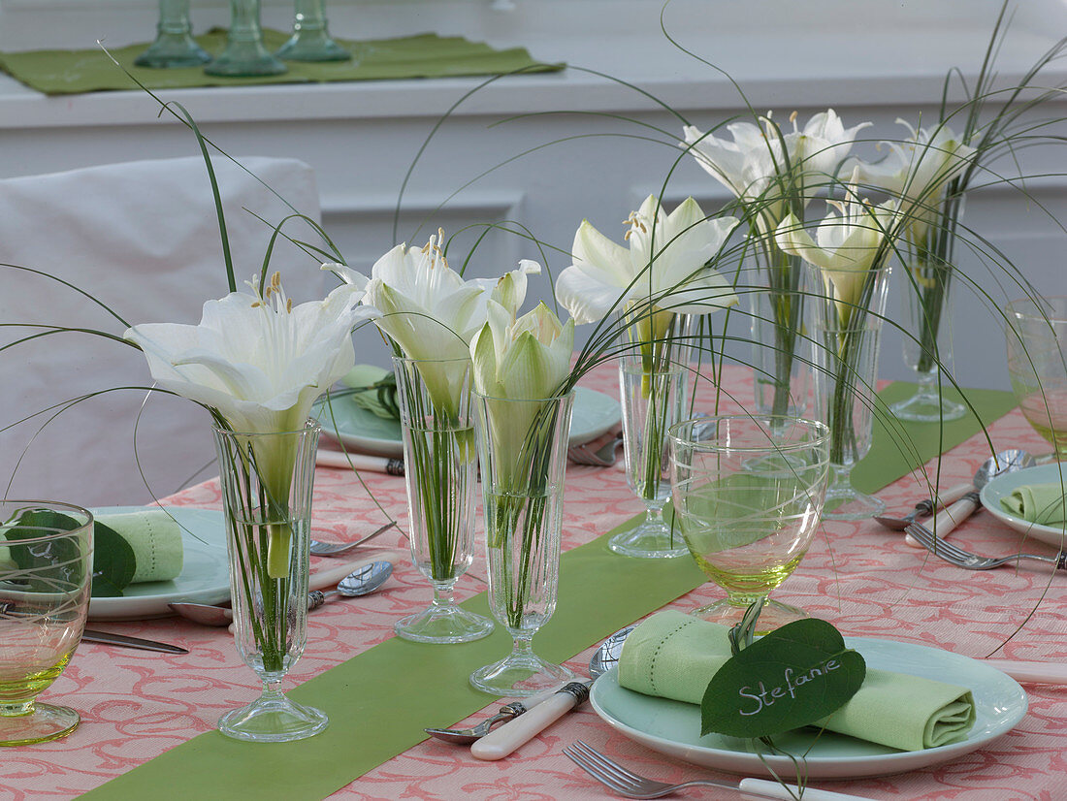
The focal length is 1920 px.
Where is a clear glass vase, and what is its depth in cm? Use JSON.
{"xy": [269, 569], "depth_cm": 103.9}
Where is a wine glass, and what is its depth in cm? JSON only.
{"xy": [749, 504], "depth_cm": 113.7}
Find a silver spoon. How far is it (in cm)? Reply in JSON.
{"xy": [315, 596], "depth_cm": 126.6}
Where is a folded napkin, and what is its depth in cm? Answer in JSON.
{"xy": [862, 717], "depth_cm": 99.7}
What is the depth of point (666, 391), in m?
1.34
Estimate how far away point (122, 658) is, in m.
1.17
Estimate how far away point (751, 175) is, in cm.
148.4
